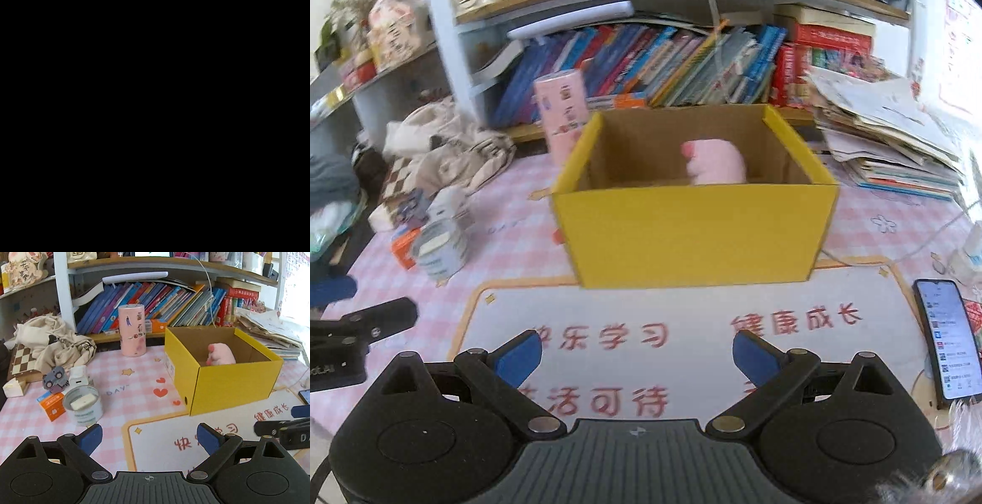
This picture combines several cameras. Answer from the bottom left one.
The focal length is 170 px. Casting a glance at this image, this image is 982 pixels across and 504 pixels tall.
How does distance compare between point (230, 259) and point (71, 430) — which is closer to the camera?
point (71, 430)

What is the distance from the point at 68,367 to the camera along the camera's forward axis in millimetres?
482

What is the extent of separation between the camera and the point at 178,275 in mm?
680

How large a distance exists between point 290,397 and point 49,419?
25.37 inches

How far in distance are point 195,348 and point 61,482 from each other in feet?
1.614

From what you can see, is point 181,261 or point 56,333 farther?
point 181,261

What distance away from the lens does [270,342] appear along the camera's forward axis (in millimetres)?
560

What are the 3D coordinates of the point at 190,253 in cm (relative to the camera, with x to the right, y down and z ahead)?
(13.8, -47.9, 51.1)

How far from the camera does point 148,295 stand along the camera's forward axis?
23.84 inches

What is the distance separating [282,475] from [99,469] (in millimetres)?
80

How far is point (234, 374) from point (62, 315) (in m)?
0.539

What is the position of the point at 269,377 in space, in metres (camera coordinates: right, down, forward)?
(0.272, -0.003, 0.336)

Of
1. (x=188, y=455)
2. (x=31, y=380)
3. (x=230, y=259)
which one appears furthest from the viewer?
(x=230, y=259)

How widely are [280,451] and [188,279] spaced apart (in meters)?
0.815

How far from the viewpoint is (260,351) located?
39.2cm

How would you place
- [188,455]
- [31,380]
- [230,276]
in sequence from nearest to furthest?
[188,455] < [31,380] < [230,276]

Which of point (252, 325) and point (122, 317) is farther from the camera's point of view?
point (252, 325)

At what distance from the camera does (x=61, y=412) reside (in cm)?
33.6

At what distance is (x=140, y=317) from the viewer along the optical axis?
497mm

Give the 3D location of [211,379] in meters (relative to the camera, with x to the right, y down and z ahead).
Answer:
(0.103, 0.002, 0.295)

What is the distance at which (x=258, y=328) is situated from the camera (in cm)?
52.4

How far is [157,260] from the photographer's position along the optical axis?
48.3 centimetres

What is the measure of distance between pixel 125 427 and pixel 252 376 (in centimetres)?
28.3
